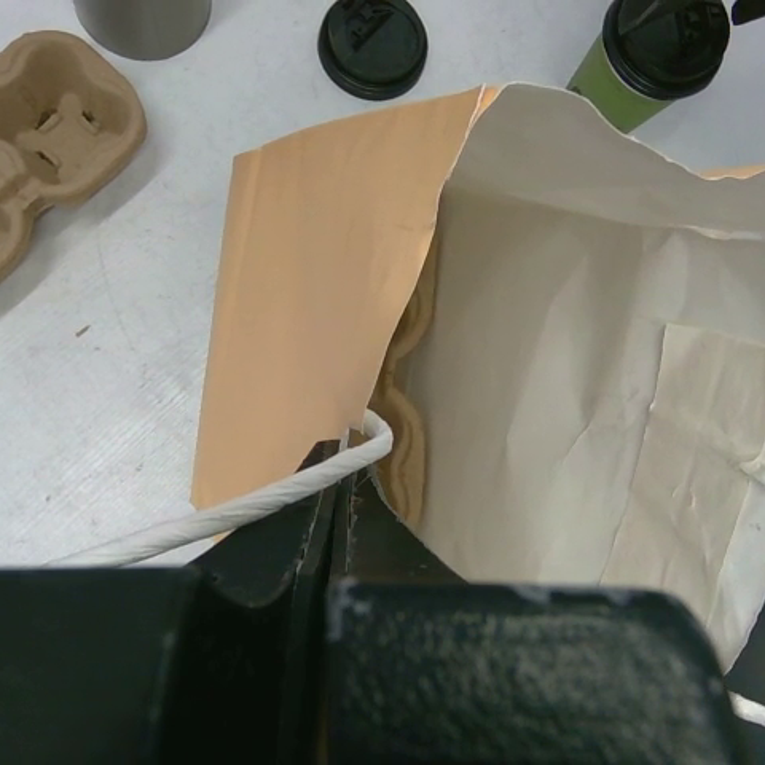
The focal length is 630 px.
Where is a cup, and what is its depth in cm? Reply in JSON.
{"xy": [638, 70], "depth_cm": 43.2}
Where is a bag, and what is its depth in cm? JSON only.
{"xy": [619, 381], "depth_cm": 23.2}
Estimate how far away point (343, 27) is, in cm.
49.4
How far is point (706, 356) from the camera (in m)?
0.205
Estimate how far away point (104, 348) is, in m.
0.462
